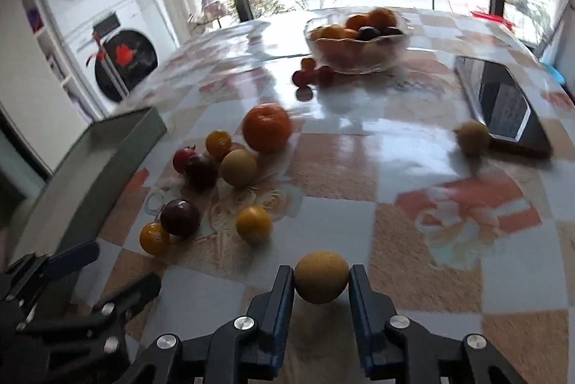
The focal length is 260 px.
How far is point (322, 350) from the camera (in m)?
0.11
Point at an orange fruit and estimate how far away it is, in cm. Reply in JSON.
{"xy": [254, 223], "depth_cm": 14.4}
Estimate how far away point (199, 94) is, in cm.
29.8
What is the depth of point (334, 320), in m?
0.12
